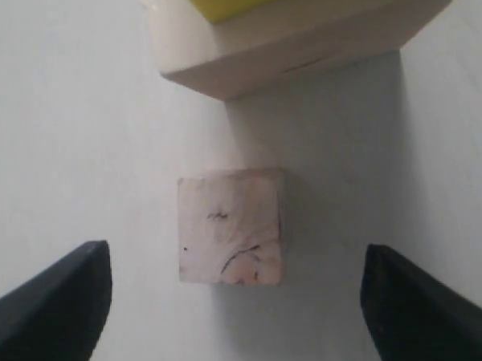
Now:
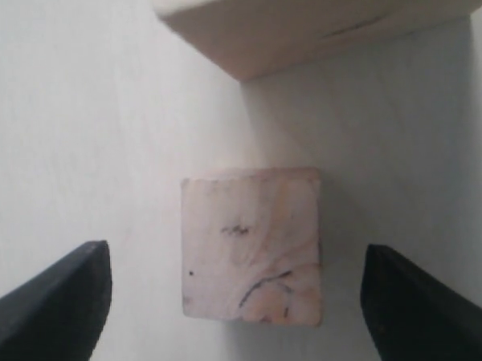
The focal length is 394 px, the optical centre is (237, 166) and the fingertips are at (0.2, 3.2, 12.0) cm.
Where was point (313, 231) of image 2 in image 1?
[275, 215]
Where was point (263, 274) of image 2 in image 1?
[238, 248]
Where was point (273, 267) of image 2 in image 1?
[245, 242]
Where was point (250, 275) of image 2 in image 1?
[229, 249]
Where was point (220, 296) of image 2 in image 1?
[207, 265]
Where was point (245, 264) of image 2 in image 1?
[225, 241]
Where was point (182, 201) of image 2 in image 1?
[178, 195]
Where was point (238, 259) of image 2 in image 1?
[220, 237]
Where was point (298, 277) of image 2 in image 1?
[264, 249]
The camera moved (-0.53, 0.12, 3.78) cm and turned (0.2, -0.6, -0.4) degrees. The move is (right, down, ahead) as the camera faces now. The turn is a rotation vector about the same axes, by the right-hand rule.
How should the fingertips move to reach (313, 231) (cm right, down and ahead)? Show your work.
Match in image 1: (275, 215)
Lens distortion: small
With the camera's turn undone = (275, 215) rotated by (-0.2, 0.6, 0.4) degrees = (279, 217)
Disparity in x = 279 - 313 = -34 px
Pixels from centre = 279 - 237 = 42 px
Depth = (focal length * move right - pixels from centre * move ahead) / disparity = (394 * (-0.53) - 42 * 3.78) / (-34) = (-208.82 - 158.76) / (-34) = -367.58 / (-34) = 10.8 cm
Right of the camera = (x - centre x) * depth / focal length = (313 - 237) * 10.8 / 394 = 2.1 cm
Down from the camera = (y - centre y) * depth / focal length = (231 - 166) * 10.8 / 394 = 1.8 cm
From the fingertips = (right, down, depth) - fingertips = (2.1, 1.8, 10.8) - (0.2, 3.2, 12.0) = (1.9, -1.4, -1.2) cm
Between the fingers? maybe
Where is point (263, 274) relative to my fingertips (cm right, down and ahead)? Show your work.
Match in image 1: (238, 248)
Lens distortion: small
With the camera's turn undone = (238, 248) rotated by (-0.2, 0.6, 0.4) degrees = (242, 249)
Disparity in y = 249 - 274 = -25 px
Pixels from centre = 249 - 166 = 83 px
Depth = (focal length * move down - pixels from centre * move ahead) / disparity = (394 * 0.12 - 83 * 3.78) / (-25) = (47.28 - 313.74) / (-25) = -266.46 / (-25) = 10.7 cm
Right of the camera = (x - centre x) * depth / focal length = (263 - 237) * 10.7 / 394 = 0.7 cm
Down from the camera = (y - centre y) * depth / focal length = (274 - 166) * 10.7 / 394 = 2.9 cm
From the fingertips = (right, down, depth) - fingertips = (0.7, 2.9, 10.7) - (0.2, 3.2, 12.0) = (0.5, -0.3, -1.3) cm
Between the fingers? yes
